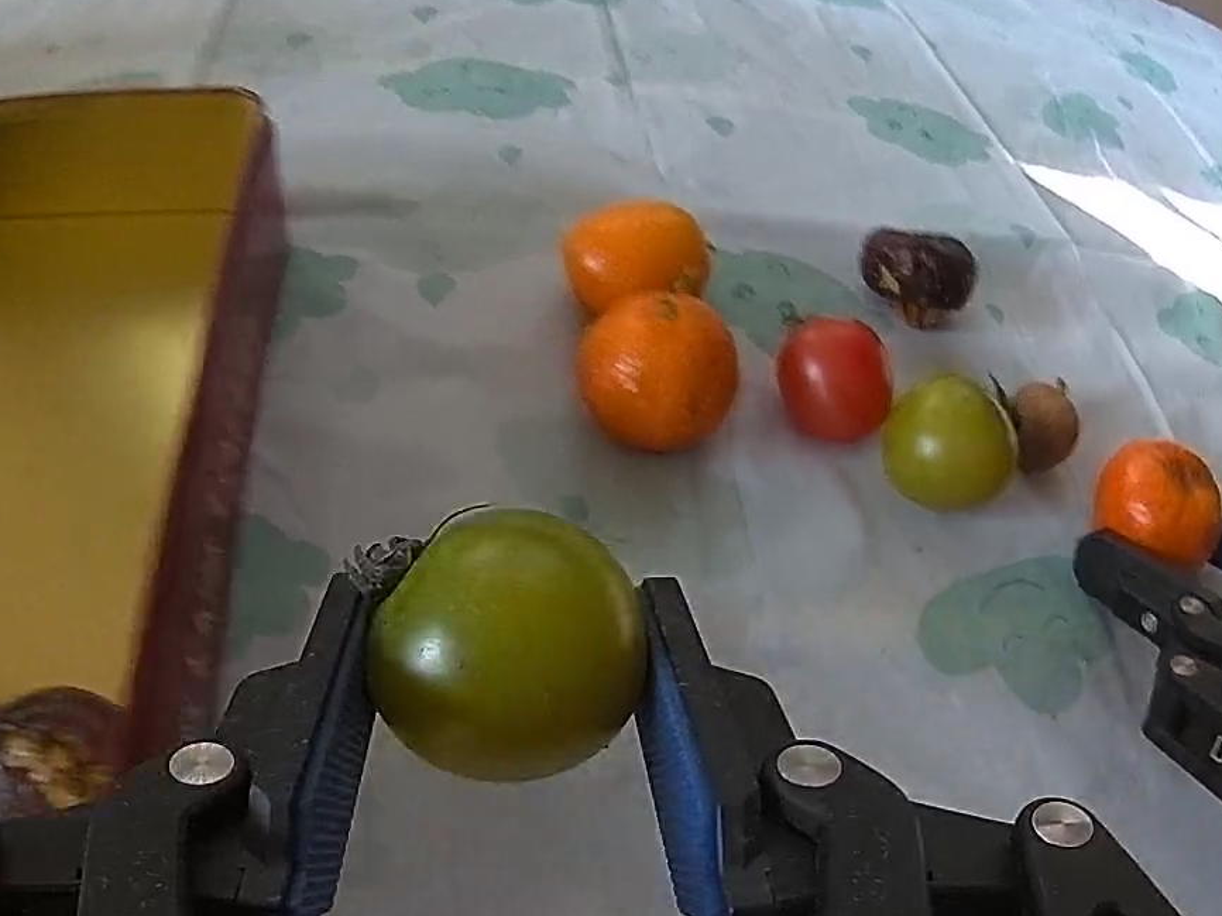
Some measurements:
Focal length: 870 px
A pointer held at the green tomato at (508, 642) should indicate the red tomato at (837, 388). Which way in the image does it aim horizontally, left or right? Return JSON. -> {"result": "right"}
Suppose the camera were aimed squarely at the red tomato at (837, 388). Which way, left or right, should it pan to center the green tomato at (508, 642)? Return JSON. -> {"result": "left"}
